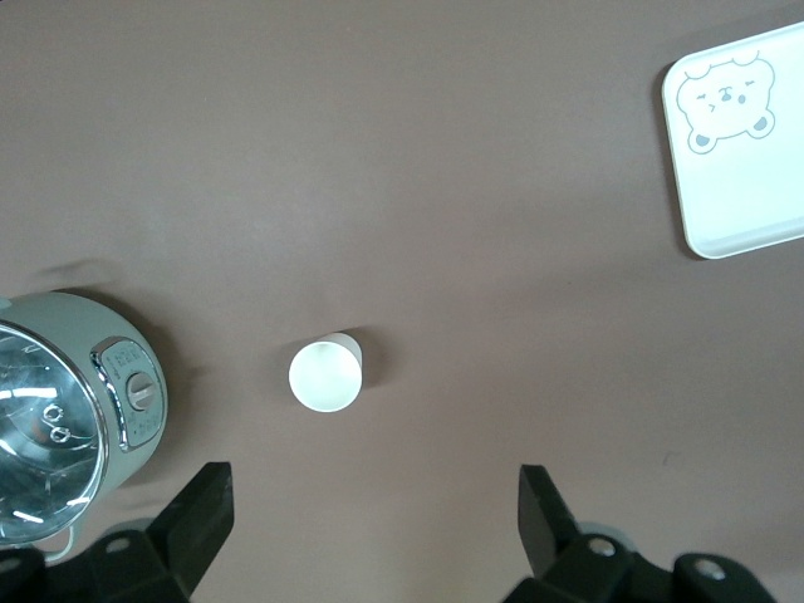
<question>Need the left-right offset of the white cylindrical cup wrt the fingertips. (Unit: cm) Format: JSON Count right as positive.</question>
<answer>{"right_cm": -7.5}</answer>
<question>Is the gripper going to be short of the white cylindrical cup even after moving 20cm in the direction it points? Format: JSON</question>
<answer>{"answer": true}</answer>
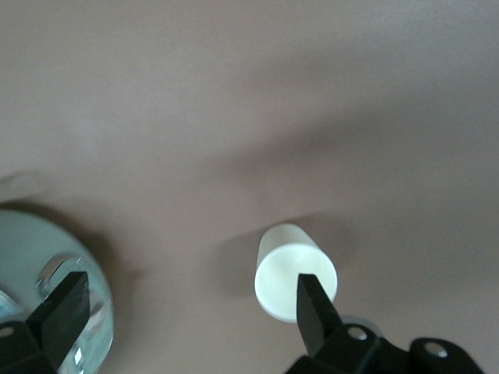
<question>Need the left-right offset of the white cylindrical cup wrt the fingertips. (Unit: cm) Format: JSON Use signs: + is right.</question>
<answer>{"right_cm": 7.9}</answer>
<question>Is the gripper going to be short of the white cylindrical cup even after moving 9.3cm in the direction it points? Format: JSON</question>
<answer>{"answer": true}</answer>
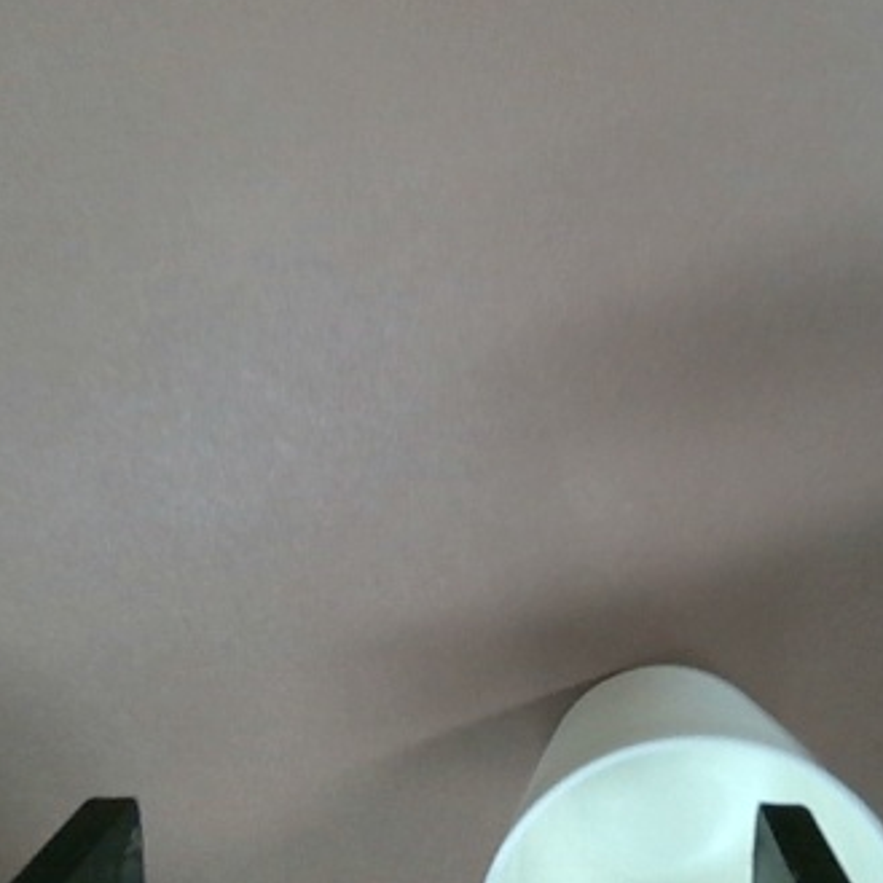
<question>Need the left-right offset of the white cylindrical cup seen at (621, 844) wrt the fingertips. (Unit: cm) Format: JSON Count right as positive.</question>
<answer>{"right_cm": 3.7}</answer>
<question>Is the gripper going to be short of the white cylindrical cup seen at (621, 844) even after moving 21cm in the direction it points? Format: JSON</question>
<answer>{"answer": false}</answer>
